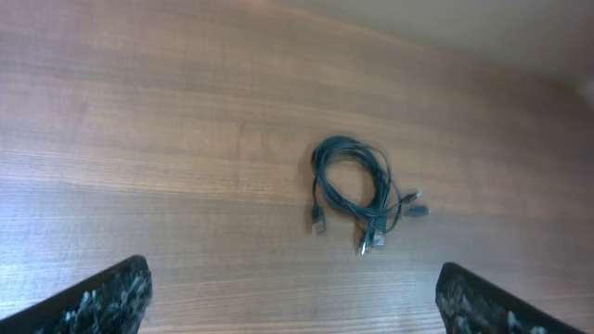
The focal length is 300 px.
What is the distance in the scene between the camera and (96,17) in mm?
378

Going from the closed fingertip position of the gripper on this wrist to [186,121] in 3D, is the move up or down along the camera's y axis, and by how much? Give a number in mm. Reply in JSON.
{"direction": "up", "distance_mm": 88}

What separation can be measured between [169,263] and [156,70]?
23.7 centimetres

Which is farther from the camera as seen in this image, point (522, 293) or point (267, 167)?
point (522, 293)

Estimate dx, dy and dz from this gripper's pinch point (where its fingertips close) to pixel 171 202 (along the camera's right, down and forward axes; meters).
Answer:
(-0.126, 0.001, 0.206)

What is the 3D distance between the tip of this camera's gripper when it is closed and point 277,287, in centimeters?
22.1

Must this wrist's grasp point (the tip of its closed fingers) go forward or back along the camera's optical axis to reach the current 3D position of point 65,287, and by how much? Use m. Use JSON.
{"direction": "forward", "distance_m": 0.145}

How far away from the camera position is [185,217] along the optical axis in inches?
11.77

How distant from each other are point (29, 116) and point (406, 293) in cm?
43.9

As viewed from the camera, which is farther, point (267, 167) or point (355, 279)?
point (267, 167)

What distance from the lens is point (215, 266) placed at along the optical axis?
287 mm

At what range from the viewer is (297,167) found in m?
0.375

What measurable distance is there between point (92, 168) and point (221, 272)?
16.1 cm

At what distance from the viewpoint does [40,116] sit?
11.68 inches

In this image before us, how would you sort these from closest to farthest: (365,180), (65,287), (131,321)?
(131,321) → (65,287) → (365,180)

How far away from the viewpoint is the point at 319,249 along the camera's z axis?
1.095 feet

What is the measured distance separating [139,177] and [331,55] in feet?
1.189

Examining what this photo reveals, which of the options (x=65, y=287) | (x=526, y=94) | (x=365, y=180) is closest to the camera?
(x=65, y=287)

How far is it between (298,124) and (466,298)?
0.345 m

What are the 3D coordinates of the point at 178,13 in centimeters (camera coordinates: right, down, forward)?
(-17.2, -22.3, 43.1)

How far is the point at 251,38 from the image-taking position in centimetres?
45.9

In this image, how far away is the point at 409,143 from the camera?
1.549 ft

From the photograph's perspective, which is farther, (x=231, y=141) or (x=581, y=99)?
(x=581, y=99)

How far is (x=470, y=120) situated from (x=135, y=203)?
571 mm

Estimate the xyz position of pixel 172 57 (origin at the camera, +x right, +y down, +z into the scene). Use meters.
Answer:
(-0.163, -0.143, 0.389)

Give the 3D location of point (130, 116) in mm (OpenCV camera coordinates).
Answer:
(-184, -57, 330)

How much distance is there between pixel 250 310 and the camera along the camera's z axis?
11.01 inches
